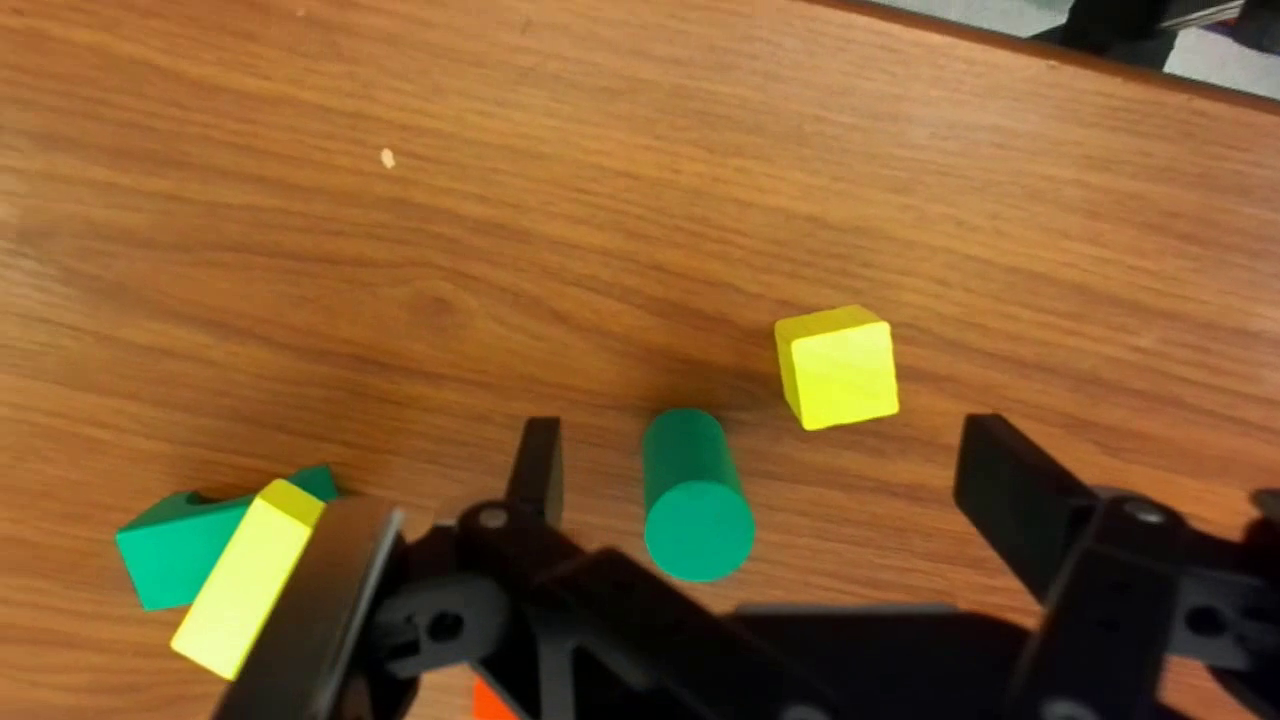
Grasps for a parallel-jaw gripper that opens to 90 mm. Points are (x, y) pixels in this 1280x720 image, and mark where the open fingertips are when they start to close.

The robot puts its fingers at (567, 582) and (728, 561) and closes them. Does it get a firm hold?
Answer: No

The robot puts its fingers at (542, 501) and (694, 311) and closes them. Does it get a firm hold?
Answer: No

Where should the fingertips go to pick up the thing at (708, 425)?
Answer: [[611, 495], [778, 476]]

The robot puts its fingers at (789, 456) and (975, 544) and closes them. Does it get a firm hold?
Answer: No

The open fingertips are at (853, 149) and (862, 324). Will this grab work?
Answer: No

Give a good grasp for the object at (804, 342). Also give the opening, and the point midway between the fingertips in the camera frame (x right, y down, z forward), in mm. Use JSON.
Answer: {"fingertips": [[811, 279], [843, 430]], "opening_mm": 52, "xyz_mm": [60, -2, 236]}

